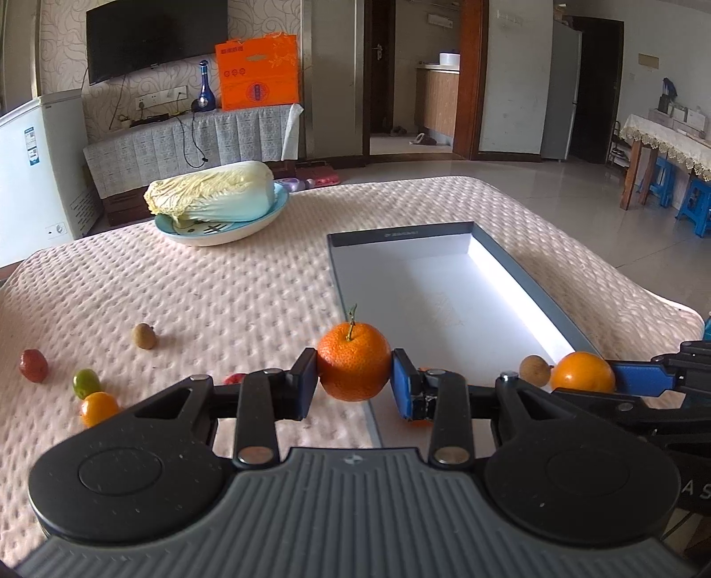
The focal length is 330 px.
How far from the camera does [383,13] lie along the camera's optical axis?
8.385ft

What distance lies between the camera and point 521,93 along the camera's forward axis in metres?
2.248

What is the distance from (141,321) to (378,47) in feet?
11.437

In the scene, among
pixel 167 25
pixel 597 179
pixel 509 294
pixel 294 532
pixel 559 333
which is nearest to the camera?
pixel 294 532

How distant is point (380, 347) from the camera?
0.476ft

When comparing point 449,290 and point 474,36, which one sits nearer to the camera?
point 449,290

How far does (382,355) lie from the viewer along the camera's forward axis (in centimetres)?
14.3

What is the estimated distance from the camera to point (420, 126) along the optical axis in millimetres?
3245

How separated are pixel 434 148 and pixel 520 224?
101.32 inches

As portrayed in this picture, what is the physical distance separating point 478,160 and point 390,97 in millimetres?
1261

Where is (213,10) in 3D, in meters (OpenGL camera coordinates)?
(-0.804, 1.523, -1.292)

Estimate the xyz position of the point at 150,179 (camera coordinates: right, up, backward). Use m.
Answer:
(-1.078, 0.525, -1.460)

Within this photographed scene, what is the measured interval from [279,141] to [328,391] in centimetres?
167.7

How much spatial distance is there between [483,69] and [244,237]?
252.6cm

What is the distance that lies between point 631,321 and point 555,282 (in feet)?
0.354

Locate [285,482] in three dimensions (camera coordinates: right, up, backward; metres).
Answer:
(-0.012, -0.036, -0.050)

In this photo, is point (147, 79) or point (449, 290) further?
point (147, 79)

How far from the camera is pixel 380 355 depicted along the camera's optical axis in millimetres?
142

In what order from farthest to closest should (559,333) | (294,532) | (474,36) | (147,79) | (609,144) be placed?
(609,144) → (474,36) → (147,79) → (559,333) → (294,532)

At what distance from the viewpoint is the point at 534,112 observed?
2.391 m

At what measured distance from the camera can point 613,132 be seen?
2.747m

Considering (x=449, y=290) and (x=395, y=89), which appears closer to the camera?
(x=449, y=290)

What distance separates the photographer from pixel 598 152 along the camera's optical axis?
2968mm
